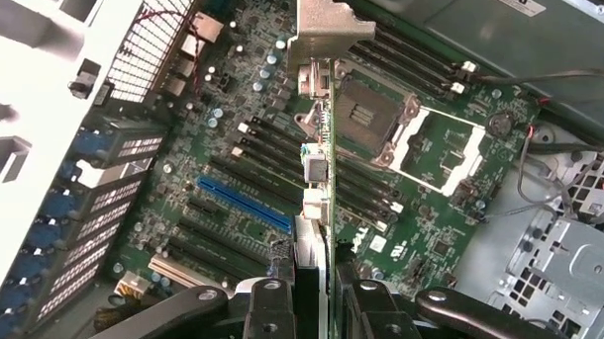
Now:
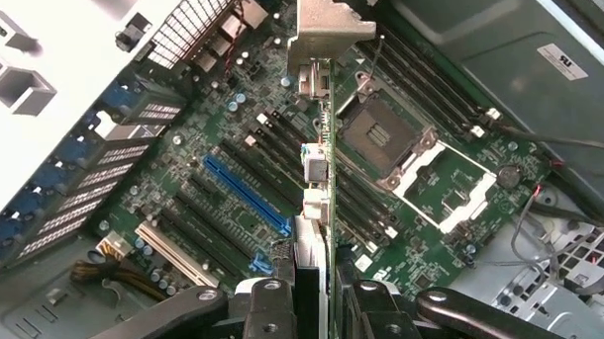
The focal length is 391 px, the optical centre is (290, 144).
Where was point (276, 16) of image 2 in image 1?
[233, 24]
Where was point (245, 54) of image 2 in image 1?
[211, 69]
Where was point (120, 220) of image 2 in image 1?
[132, 259]
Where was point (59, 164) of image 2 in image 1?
[53, 221]
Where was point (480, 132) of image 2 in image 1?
[461, 88]
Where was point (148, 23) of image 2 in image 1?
[97, 65]
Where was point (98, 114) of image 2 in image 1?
[77, 164]
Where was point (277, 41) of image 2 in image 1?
[239, 48]
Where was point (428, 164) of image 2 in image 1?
[417, 132]
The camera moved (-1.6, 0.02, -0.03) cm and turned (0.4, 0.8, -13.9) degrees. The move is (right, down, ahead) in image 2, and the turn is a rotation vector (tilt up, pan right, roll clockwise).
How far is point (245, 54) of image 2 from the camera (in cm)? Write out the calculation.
Same point in image 1: (211, 69)
Lens distortion: small
With the camera's turn undone = (211, 69) rotated by (-0.4, -0.8, 13.9) degrees = (226, 54)
Shift in x = 226 − 245 = -19 px
Pixels from centre = 226 − 290 = -64 px
Depth = (focal length × move right − pixels from centre × move ahead) ÷ shift = (391 × (-1.6) − (-64) × (-0.03)) ÷ (-19) = (-625.6 − 1.92) ÷ (-19) = -627.52 ÷ (-19) = 33.0 cm
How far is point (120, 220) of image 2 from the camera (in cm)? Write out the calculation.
Same point in image 1: (132, 259)
Lens distortion: small
With the camera's turn undone = (132, 259) rotated by (-0.4, -0.8, 13.9) degrees = (102, 220)
Shift in x = 102 − 120 = -18 px
Pixels from centre = 102 − 290 = -188 px
Depth = (focal length × move right − pixels from centre × move ahead) ÷ shift = (391 × (-1.6) − (-188) × (-0.03)) ÷ (-18) = (-625.6 − 5.64) ÷ (-18) = -631.24 ÷ (-18) = 35.1 cm
